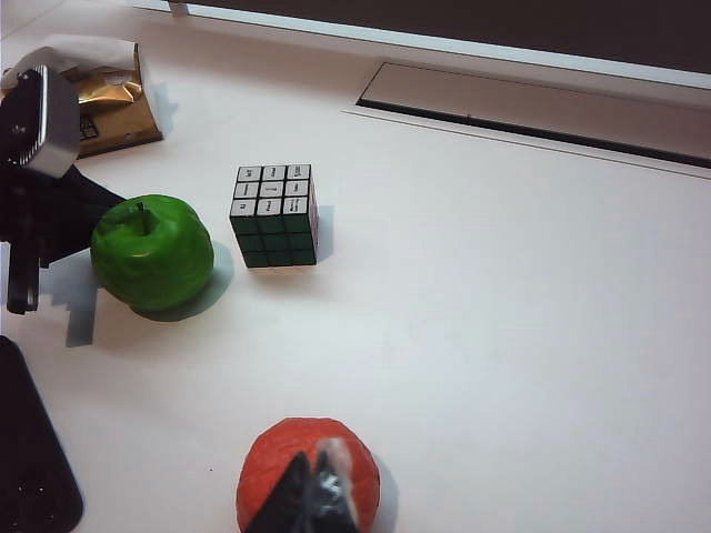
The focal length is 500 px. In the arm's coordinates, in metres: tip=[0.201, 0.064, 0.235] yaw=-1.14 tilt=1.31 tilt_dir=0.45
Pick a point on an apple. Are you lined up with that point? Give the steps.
Apple: at (151, 247)
Spot straight below the gripper: below the picture
Error right in the picture ≈ -0.140 m
Error up in the picture ≈ 0.193 m
Picture right, in the arm's axes = (cos(yaw), sin(yaw)) = (cos(-1.14), sin(-1.14)) = (0.418, -0.909)
Picture up, in the arm's axes = (-sin(yaw), cos(yaw)) = (0.909, 0.418)
Move = error right × picture right + error up × picture up = -0.140 × (0.418, -0.909) + 0.193 × (0.909, 0.418) = (0.117, 0.208) m
Target = tip + move = (0.201, 0.064) + (0.117, 0.208) = (0.318, 0.272) m
Length of the move = √(0.117² + 0.208²) = 0.239 m
Lined up (within 0.02 m)? 0.239 ≥ 0.02, so no
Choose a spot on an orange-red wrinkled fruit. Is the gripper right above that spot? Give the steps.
Orange-red wrinkled fruit: at (294, 435)
Spot straight below the gripper: below the picture
Error right in the picture ≈ -0.033 m
Error up in the picture ≈ 0.071 m
Picture right, in the arm's axes = (cos(yaw), sin(yaw)) = (cos(-1.14), sin(-1.14)) = (0.418, -0.909)
Picture up, in the arm's axes = (-sin(yaw), cos(yaw)) = (0.909, 0.418)
Move = error right × picture right + error up × picture up = -0.033 × (0.418, -0.909) + 0.071 × (0.909, 0.418) = (0.051, 0.060) m
Target = tip + move = (0.201, 0.064) + (0.051, 0.060) = (0.252, 0.124) m
Length of the move = √(0.051² + 0.060²) = 0.079 m
Lined up (within 0.02 m)? 0.079 ≥ 0.02, so no
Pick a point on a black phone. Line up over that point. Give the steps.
Black phone: at (40, 499)
Spot straight below the gripper: below the picture
Error right in the picture ≈ -0.187 m
Error up in the picture ≈ 0.057 m
Picture right, in the arm's axes = (cos(yaw), sin(yaw)) = (cos(-1.14), sin(-1.14)) = (0.418, -0.909)
Picture up, in the arm's axes = (-sin(yaw), cos(yaw)) = (0.909, 0.418)
Move = error right × picture right + error up × picture up = -0.187 × (0.418, -0.909) + 0.057 × (0.909, 0.418) = (-0.026, 0.194) m
Target = tip + move = (0.201, 0.064) + (-0.026, 0.194) = (0.175, 0.258) m
Length of the move = √((-0.026)² + 0.194²) = 0.196 m
Lined up before moving (within 0.02 m)? 0.196 ≥ 0.02, so no
